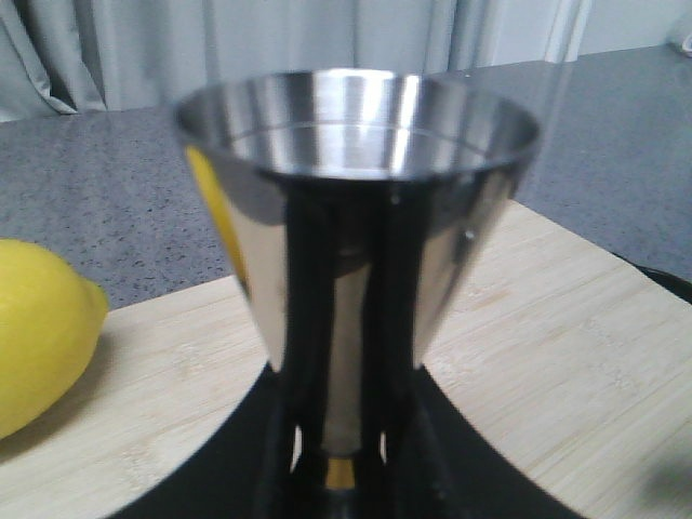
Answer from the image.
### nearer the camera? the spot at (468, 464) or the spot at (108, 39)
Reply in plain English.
Should be the spot at (468, 464).

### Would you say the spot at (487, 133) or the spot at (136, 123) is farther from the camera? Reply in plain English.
Looks like the spot at (136, 123).

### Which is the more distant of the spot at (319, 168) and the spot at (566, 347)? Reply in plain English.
Probably the spot at (566, 347).

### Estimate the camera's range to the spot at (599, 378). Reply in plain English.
It's 9.3 inches away.

